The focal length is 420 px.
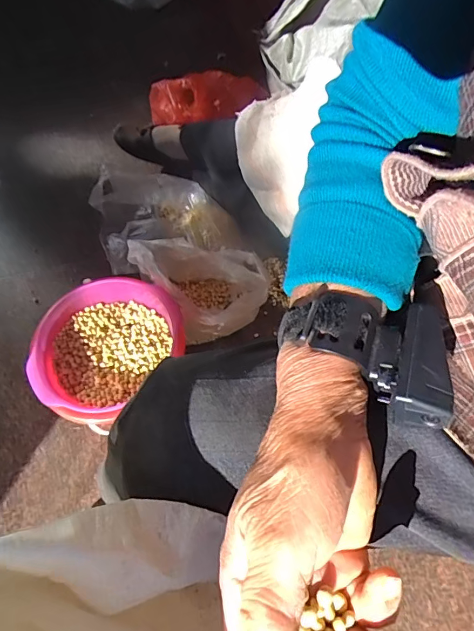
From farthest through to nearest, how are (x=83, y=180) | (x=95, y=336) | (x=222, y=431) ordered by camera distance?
1. (x=83, y=180)
2. (x=95, y=336)
3. (x=222, y=431)

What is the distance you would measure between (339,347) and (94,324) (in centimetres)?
53.4

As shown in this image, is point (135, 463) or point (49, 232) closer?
point (135, 463)

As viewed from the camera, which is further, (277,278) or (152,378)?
(277,278)

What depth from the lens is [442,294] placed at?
27.7cm

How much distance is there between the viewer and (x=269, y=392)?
25.4cm

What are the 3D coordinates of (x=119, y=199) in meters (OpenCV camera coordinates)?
(-0.248, -0.245, 0.879)

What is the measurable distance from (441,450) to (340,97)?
22.7 centimetres

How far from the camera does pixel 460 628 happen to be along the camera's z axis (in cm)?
58.4

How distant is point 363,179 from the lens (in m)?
0.25

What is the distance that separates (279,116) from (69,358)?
18.63 inches

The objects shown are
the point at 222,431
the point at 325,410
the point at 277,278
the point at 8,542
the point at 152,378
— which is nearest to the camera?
the point at 8,542

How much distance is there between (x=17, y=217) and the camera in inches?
38.66

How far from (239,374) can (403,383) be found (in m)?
0.10

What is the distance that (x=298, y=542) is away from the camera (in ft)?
0.57

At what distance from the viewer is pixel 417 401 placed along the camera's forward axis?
0.709ft

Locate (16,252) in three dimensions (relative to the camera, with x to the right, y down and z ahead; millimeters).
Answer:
(-495, -141, 934)

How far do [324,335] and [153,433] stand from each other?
11.3 cm

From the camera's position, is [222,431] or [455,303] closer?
[222,431]

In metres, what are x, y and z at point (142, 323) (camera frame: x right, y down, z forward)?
(-0.153, 0.013, 0.673)

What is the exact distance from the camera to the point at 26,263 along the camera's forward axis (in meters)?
0.92

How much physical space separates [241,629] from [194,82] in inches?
40.50

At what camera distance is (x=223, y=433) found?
9.29 inches
